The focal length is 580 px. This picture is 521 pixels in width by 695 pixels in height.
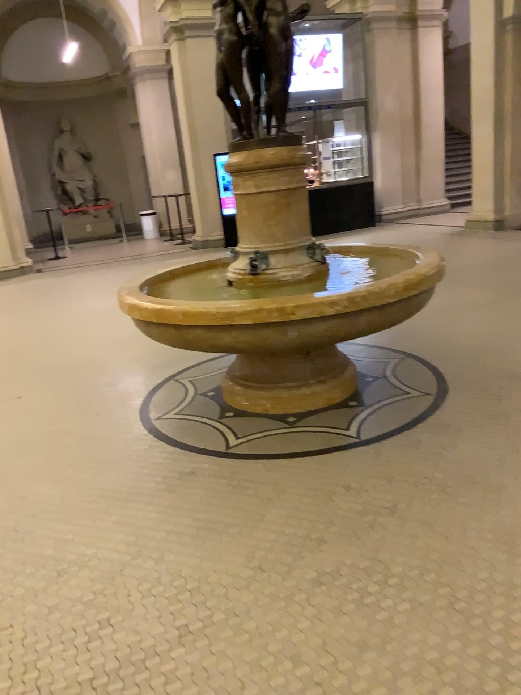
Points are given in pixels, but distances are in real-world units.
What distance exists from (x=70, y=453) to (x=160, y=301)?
98cm

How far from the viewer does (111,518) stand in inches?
98.7

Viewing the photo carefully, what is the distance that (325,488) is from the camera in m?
2.56

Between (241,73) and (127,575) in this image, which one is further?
(241,73)

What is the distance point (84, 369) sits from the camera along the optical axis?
15.1ft

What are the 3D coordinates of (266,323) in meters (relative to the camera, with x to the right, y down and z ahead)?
(0.03, -0.08, 2.68)

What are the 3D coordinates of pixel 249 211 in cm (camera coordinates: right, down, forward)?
(-6, -74, 334)

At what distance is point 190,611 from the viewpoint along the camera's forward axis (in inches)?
75.7

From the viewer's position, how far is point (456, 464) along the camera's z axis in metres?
2.63

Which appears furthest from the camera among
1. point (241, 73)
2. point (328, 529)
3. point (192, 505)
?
point (241, 73)

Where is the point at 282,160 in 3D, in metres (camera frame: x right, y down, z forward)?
(0.13, -1.01, 3.23)

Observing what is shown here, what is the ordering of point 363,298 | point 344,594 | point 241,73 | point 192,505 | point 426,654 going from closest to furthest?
point 426,654, point 344,594, point 192,505, point 363,298, point 241,73

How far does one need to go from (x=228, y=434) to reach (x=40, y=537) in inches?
43.6

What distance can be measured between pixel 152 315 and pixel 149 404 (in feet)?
3.23

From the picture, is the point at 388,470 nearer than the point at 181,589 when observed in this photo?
No

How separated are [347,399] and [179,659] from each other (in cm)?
193

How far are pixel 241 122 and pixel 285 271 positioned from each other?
0.90 m

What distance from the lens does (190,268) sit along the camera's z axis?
4223mm

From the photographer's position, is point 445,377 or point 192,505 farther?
point 445,377

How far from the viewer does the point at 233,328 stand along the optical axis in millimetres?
2734

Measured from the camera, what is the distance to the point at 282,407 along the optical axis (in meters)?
3.31

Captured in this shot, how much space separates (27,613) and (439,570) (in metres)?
1.43

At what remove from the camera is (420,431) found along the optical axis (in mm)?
2973
